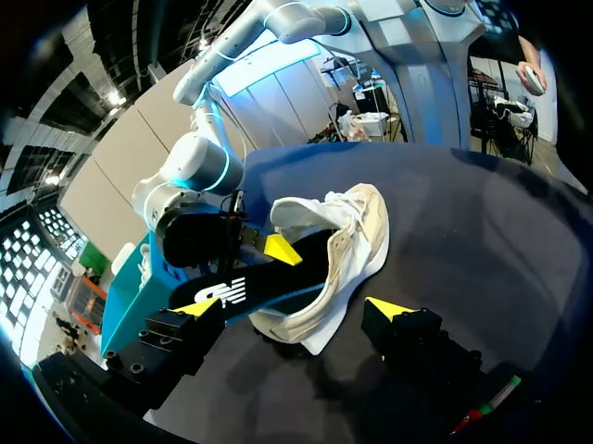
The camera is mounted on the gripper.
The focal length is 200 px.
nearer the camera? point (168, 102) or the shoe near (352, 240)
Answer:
The shoe near (352, 240)
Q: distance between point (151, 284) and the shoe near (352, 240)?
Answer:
1.2 feet
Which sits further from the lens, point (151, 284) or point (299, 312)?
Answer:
Point (151, 284)
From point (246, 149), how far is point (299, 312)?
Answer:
7.3 feet
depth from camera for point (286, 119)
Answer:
7.5 feet
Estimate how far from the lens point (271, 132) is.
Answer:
7.3 feet
